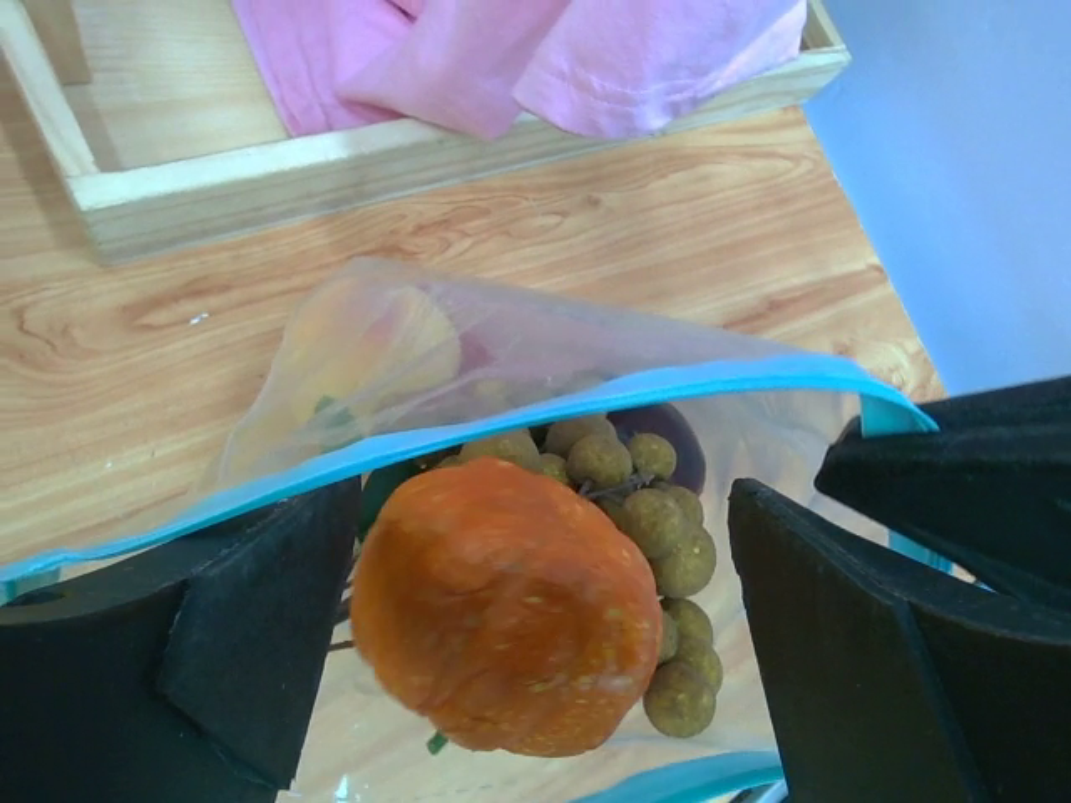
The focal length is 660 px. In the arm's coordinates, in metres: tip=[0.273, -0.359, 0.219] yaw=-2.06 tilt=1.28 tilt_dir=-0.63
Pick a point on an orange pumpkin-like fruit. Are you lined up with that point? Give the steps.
Orange pumpkin-like fruit: at (507, 614)
Going straight down, the gripper lands at: (532, 494)
Gap right in the picture: about -0.007 m
Gap up in the picture: about -0.029 m
Picture right, in the arm's axes = (cos(yaw), sin(yaw)) = (cos(-2.06), sin(-2.06)) = (-0.470, -0.883)
Picture up, in the arm's axes = (-sin(yaw), cos(yaw)) = (0.883, -0.470)
Move = gap right * picture right + gap up * picture up = -0.007 * (-0.470, -0.883) + (-0.029) * (0.883, -0.470) = (-0.022, 0.020) m
Goal = tip + move = (0.273, -0.359) + (-0.022, 0.020) = (0.251, -0.339) m
Distance to move = sqrt((-0.022)^2 + 0.020^2) = 0.030 m
Lined up (within 0.02 m)? 0.030 >= 0.02, so no
